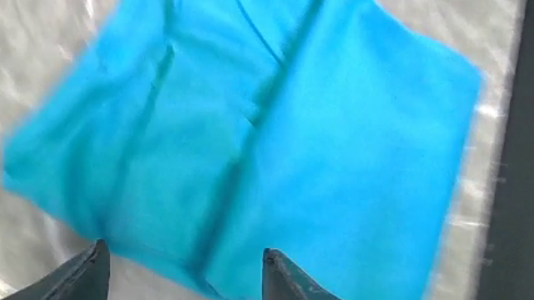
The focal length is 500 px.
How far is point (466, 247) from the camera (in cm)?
34.9
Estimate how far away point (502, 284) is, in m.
0.353
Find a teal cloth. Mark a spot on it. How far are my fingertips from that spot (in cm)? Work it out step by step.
Where the fingertips would meet: at (184, 259), depth ≈ 14.9 cm
Teal cloth: at (247, 112), depth ≈ 29.6 cm
Forward = object depth - fingertip depth = 29.6 - 14.9 = 14.7 cm
Right of the fingertips ≈ 3.2 cm
Down from the fingertips ≈ -7.1 cm
Distance = √(forward² + right² + down²) = √(14.7² + 3.2² + (-7.1)²) = 16.6 cm
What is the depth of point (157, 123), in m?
0.280
